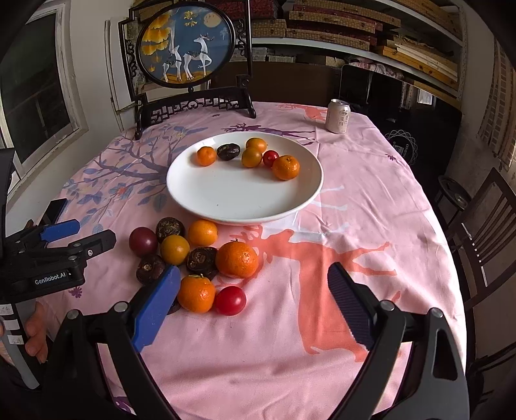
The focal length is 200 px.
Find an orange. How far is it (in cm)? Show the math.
Location: (235, 258)
Edges: (216, 254), (258, 265)
Apparent size = sqrt((258 - 216)^2 + (265 - 254)^2) = 43 px
Physical size ≈ 4.4 cm
Depth = focal length * physical size / apparent size = 200 * 4.4 / 43 = 20.5 cm
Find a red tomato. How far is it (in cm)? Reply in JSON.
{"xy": [230, 302], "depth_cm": 17.6}
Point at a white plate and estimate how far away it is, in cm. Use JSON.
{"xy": [226, 193], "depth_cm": 30.9}
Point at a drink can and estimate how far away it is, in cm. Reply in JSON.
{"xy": [337, 115], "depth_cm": 45.9}
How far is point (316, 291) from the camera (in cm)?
20.1
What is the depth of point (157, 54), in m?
0.403
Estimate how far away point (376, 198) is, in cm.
30.0
